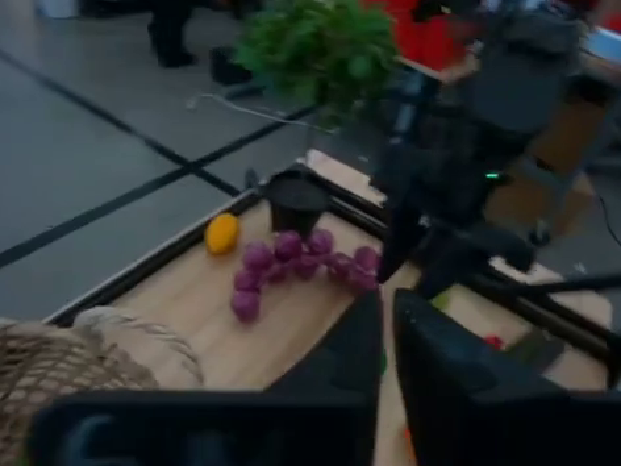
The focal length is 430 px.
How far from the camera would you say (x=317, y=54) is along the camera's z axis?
1.872 ft

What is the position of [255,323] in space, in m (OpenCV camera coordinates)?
(-0.083, 0.140, 0.669)

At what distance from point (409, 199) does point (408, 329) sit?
0.32 metres

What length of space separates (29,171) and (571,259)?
2.92 metres

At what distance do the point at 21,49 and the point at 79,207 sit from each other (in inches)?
71.38

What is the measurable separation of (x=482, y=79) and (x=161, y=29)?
3491 mm

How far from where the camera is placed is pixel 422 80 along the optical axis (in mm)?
2326

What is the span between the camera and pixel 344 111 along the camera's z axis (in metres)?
0.64

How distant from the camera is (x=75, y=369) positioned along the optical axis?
388 millimetres

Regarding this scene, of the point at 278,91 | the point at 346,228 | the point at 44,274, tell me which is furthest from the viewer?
the point at 44,274

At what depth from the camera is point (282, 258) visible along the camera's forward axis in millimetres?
711

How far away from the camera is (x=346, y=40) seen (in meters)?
0.56

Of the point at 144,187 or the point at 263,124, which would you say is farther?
the point at 263,124

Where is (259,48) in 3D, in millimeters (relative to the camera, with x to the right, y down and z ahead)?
(-66, -247, 578)

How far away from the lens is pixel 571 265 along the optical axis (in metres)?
2.35

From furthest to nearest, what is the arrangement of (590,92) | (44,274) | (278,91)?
(590,92) > (44,274) > (278,91)

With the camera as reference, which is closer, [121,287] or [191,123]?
[121,287]

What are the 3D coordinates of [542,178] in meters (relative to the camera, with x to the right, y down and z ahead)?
(1.358, -0.320, 2.368)

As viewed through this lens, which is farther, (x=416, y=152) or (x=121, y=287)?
(x=121, y=287)

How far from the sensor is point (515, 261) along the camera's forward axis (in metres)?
0.31

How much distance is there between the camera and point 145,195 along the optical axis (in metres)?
2.16

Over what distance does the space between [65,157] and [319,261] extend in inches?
79.88

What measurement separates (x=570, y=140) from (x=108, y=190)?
2.44 meters
